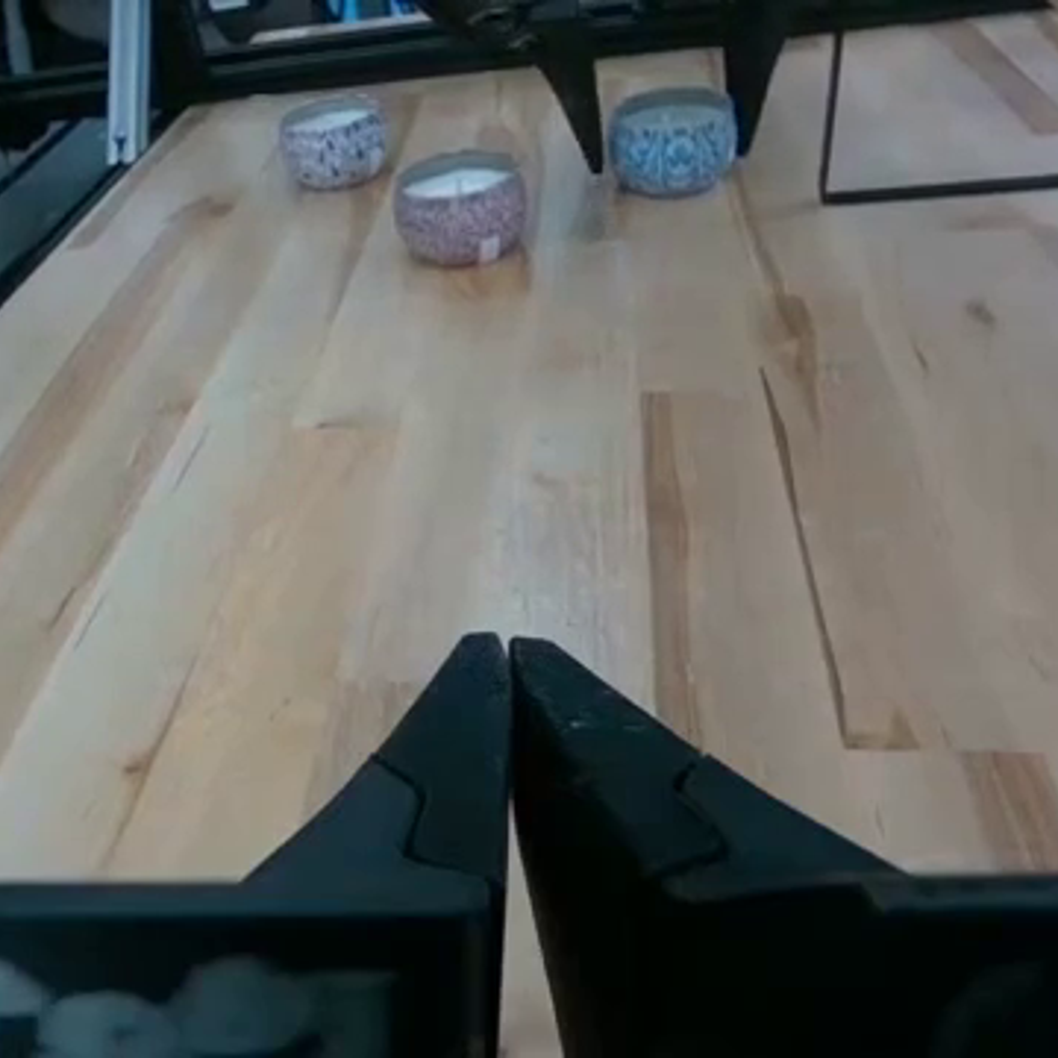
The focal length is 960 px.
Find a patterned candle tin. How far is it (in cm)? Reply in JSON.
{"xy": [336, 127], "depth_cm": 52.6}
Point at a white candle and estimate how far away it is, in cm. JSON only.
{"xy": [459, 180], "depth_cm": 44.4}
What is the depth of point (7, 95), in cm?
74.8
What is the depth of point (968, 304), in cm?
36.5
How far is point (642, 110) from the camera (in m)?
0.473
